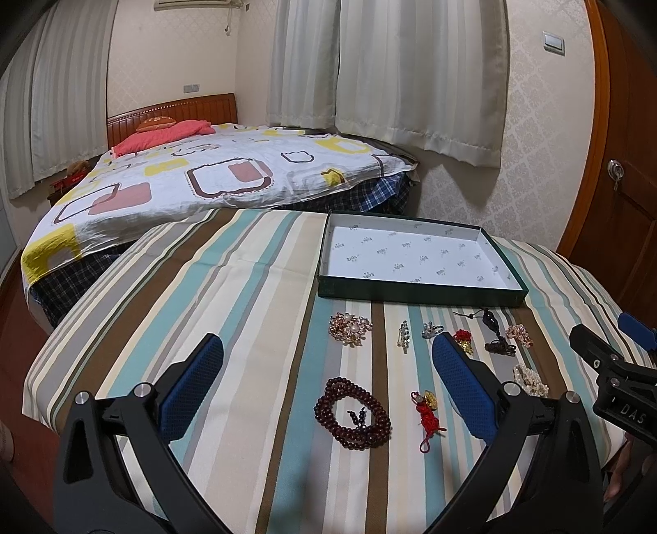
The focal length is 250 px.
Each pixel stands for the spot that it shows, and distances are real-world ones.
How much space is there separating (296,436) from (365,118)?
1.210 meters

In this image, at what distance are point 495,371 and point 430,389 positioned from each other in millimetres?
94

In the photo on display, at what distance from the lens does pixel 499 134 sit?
0.672 metres

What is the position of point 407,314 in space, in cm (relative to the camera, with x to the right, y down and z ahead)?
(10.1, 6.3, 30.6)

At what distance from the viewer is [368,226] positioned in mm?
484

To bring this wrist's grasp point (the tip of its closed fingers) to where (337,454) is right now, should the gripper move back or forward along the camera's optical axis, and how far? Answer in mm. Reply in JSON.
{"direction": "forward", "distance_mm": 35}

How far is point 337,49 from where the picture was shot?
977mm

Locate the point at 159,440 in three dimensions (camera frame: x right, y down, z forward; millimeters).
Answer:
(-43, 45, 42)

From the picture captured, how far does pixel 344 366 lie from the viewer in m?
0.242

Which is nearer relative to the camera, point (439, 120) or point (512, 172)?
point (512, 172)

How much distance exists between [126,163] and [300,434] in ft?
4.873

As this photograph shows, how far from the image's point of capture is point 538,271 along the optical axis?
1.323 ft

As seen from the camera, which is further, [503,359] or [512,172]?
[512,172]

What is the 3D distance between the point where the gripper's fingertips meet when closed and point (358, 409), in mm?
123

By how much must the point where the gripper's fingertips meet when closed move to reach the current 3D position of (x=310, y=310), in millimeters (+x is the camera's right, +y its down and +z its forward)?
(-22, 21, 175)

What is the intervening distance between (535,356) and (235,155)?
39.82 inches

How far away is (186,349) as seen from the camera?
237 millimetres

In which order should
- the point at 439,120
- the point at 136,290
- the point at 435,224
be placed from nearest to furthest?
the point at 136,290
the point at 435,224
the point at 439,120

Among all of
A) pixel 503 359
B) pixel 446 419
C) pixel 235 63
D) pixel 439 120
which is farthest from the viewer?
pixel 235 63

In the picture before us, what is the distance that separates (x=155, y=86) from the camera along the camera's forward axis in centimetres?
150.8

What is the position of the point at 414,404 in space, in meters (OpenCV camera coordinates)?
(0.083, 0.133, 0.206)

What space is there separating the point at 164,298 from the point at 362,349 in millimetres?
271

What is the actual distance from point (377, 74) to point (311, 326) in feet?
3.564

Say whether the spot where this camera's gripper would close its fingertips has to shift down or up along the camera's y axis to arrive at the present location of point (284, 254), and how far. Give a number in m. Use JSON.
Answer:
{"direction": "up", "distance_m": 0.051}

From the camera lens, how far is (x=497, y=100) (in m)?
0.598

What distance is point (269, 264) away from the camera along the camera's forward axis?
1.233ft

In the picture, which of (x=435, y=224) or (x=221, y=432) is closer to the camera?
(x=221, y=432)
